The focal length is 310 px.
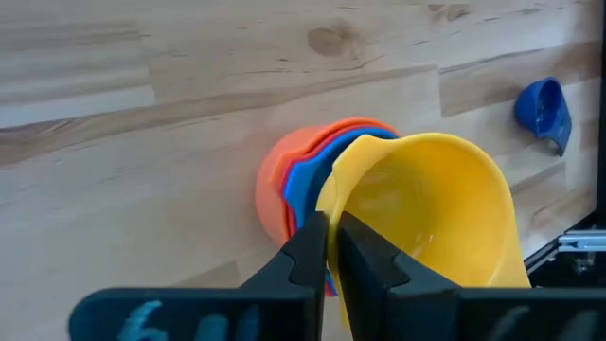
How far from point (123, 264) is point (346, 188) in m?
0.125

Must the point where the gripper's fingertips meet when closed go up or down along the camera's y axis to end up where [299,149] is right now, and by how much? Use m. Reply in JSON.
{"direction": "up", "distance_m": 0.030}

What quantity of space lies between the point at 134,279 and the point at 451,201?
15.7 centimetres

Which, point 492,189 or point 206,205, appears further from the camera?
point 206,205

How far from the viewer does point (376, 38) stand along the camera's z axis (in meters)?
0.213

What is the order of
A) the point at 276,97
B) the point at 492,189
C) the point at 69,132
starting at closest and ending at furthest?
the point at 492,189, the point at 69,132, the point at 276,97

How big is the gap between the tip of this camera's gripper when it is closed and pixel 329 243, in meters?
0.016

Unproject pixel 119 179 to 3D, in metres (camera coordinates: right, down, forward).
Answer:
(-0.090, 0.003, 0.148)

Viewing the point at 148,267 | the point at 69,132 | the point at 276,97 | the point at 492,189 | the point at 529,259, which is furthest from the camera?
the point at 529,259

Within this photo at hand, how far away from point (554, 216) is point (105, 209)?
46.8cm

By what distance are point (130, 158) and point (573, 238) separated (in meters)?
0.498

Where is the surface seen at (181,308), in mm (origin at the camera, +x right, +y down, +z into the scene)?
(-15, 16, 36)

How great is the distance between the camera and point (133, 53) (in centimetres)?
14.5

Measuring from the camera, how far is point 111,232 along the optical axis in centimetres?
14.9

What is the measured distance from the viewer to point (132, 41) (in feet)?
0.473

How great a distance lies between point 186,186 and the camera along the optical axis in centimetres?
16.3

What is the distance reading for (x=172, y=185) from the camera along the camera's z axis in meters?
0.160

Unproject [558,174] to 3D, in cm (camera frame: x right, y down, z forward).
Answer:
(30.8, 0.2, 36.8)

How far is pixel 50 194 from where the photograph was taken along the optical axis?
136 millimetres

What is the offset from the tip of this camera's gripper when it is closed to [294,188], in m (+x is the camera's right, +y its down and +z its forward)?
(-0.014, -0.013, 0.015)

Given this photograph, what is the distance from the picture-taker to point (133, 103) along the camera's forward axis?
0.147 meters

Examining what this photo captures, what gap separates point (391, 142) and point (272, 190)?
6.3 centimetres

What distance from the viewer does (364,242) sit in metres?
0.079

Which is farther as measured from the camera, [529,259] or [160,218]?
[529,259]

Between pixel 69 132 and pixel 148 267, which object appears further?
pixel 148 267

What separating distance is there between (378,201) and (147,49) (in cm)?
13.1

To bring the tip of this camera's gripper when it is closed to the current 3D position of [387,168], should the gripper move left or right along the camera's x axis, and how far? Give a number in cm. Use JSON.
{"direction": "right", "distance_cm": 2.4}
